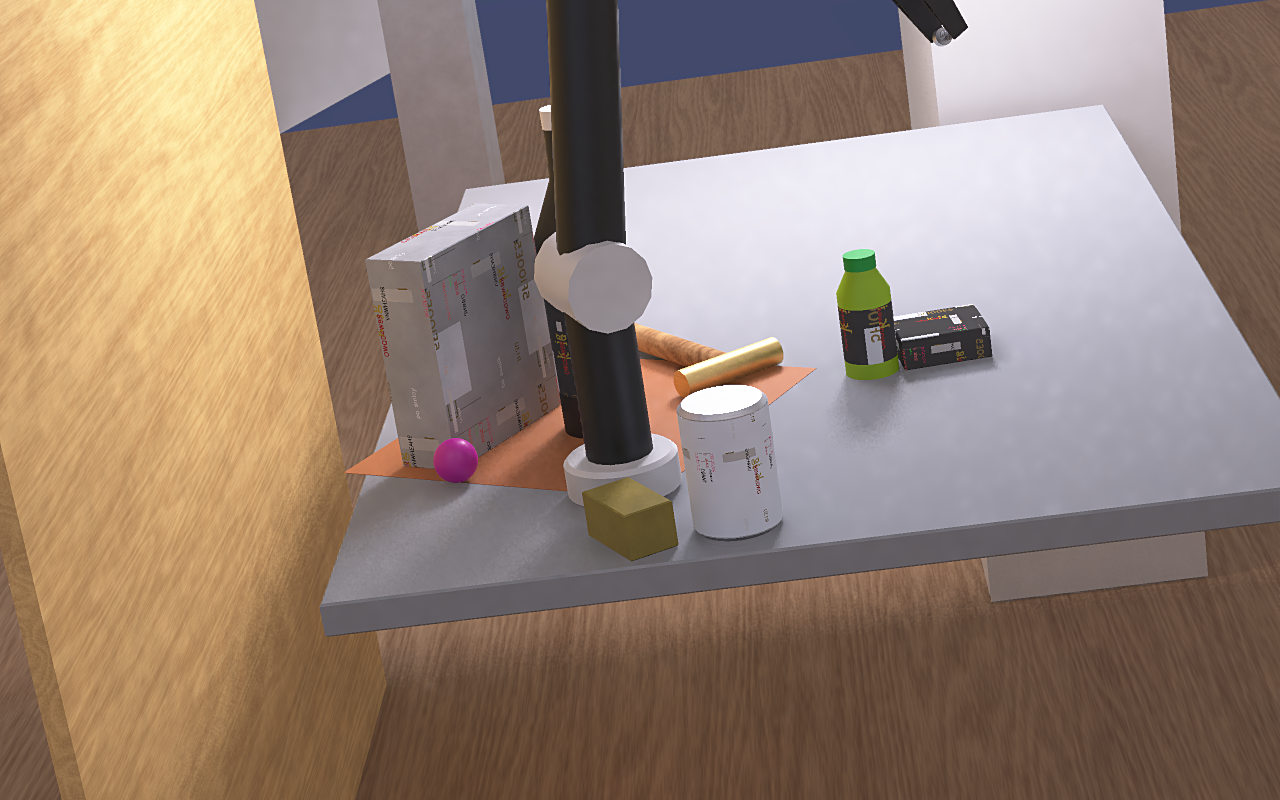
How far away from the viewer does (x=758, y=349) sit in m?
2.48

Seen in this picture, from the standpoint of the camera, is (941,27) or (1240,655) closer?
(941,27)

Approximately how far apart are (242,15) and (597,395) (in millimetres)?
1178

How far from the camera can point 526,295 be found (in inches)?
95.58

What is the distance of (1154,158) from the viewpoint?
130.81 inches

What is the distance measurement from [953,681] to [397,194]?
307.8 cm

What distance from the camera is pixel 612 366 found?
2187 millimetres

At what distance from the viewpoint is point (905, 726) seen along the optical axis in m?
3.24

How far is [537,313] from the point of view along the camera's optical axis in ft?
8.02

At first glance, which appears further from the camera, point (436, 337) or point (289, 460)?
point (289, 460)

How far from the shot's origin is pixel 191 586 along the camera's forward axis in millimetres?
2596

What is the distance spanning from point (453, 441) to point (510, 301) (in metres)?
0.16

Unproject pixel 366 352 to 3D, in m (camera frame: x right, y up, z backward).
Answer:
(-0.523, 0.091, -5.008)

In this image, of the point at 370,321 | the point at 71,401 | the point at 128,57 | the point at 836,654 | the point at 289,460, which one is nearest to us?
the point at 71,401

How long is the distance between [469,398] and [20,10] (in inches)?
20.38

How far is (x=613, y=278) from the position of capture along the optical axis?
2.15m

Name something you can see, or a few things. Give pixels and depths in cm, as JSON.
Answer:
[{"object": "block", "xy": [630, 518], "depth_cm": 209.3}, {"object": "can", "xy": [730, 462], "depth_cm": 208.6}]

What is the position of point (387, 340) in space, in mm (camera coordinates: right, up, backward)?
(-226, 53, -2344)
